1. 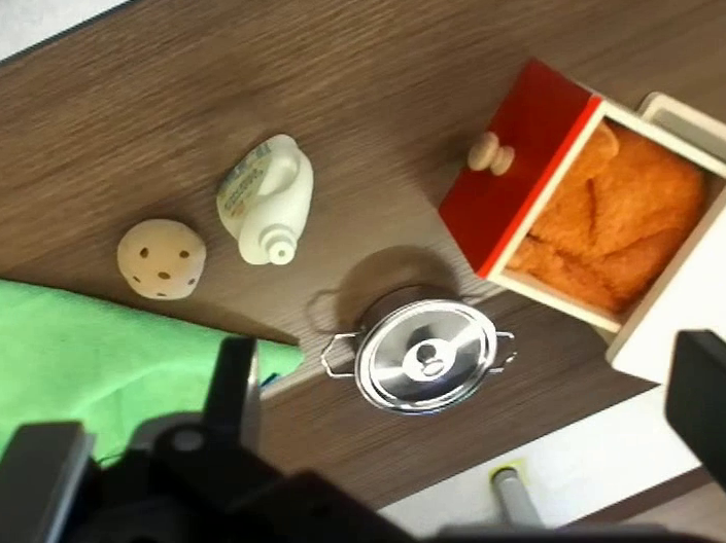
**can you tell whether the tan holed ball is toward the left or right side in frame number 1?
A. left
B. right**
A. left

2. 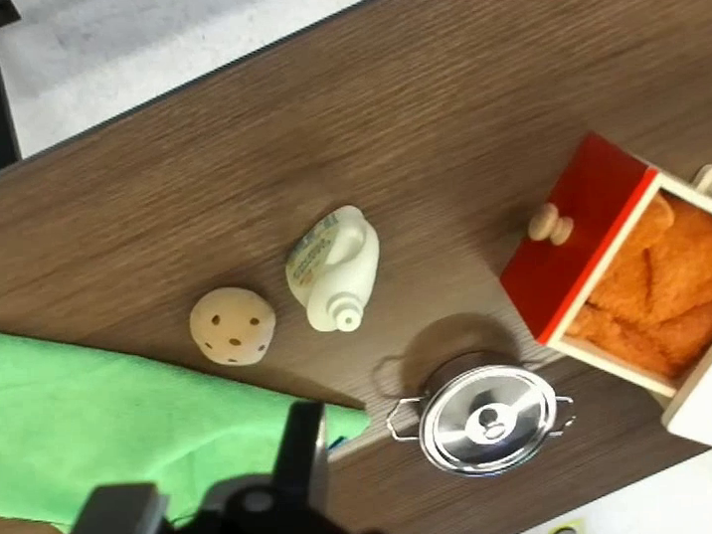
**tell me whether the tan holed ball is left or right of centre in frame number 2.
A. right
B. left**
B. left

